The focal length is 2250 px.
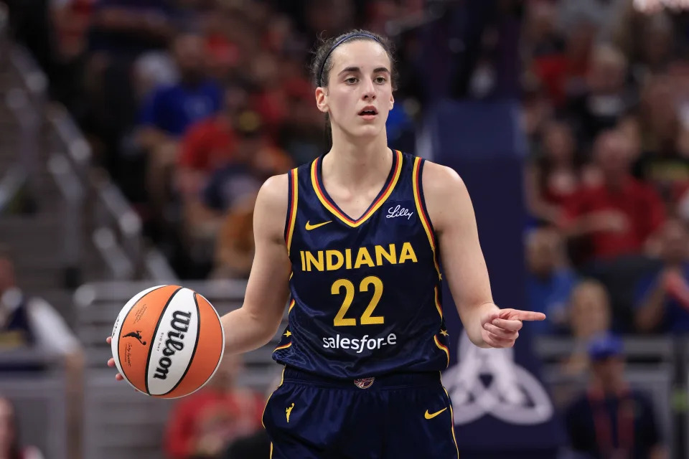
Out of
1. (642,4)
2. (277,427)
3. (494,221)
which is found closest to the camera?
(277,427)

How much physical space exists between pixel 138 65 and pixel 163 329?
56.4ft

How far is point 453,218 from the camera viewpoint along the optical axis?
25.6 ft

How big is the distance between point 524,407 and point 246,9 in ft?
56.4

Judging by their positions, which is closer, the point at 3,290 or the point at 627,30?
the point at 3,290

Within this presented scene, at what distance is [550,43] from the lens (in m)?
27.7

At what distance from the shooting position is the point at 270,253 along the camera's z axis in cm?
824

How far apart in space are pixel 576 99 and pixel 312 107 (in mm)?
2933

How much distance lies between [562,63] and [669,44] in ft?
5.13

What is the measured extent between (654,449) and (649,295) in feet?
6.50

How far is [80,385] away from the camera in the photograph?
17.3 meters

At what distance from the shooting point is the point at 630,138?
22797mm

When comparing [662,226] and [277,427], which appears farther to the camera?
[662,226]

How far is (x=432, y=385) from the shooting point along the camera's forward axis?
778 centimetres

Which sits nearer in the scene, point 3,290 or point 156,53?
point 3,290

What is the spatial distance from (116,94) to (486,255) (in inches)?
461

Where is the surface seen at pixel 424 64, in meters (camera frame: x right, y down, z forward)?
(0.49, -1.01, 13.84)

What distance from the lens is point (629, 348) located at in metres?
17.7

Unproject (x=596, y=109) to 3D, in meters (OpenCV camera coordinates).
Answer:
(2.77, -1.32, 24.70)

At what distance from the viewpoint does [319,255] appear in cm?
780

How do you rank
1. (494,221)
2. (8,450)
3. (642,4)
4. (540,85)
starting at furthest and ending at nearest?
(540,85), (642,4), (8,450), (494,221)

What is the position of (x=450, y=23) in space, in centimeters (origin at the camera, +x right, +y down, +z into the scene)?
(65, -126, 1375)

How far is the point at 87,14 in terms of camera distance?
26844mm
